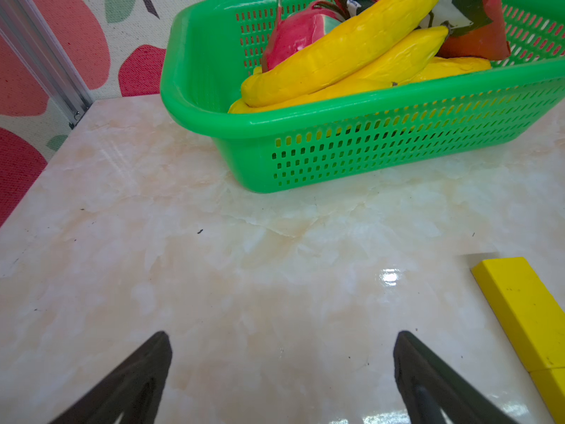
Q: Judge whether pixel (396, 300) lies more than 30 cm away from the camera.
A: Nope
Q: If you stretched a string from pixel (354, 58) straight to pixel (326, 314), how long would it be?
A: About 17.7 cm
Q: How far is pixel (9, 305) located from pixel (396, 300)?
A: About 28.9 cm
Q: For this image, determine the depth of pixel (67, 359).
A: About 15.9 cm
Q: Say how far pixel (461, 113) is from pixel (67, 359).
A: About 32.8 cm
Q: What's the camera's distance to pixel (9, 305)?
A: About 18.4 cm
Q: From the camera, how far is pixel (477, 248)?
A: About 18.3 cm
Q: Find the depth of pixel (354, 58).
A: About 17.8 cm
